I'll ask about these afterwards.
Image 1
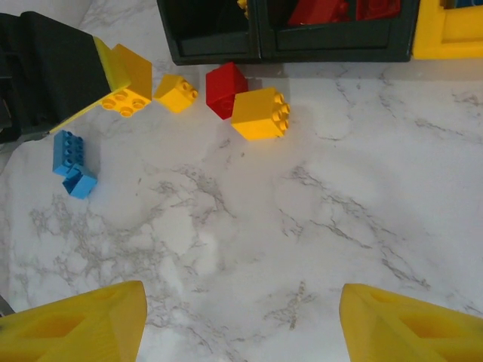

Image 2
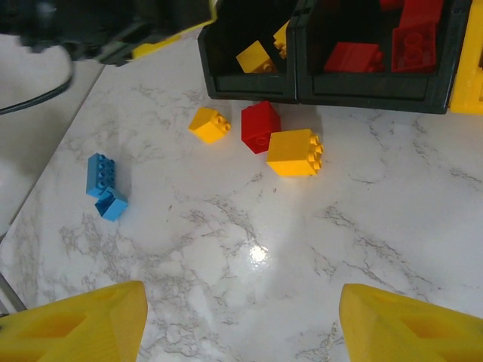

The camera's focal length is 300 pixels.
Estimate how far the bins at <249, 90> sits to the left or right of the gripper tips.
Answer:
right: 0.2 in
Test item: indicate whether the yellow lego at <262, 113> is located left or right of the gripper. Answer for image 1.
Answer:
right
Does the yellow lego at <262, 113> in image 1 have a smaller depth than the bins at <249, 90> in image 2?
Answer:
yes
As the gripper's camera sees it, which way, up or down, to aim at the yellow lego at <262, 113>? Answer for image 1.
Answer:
up
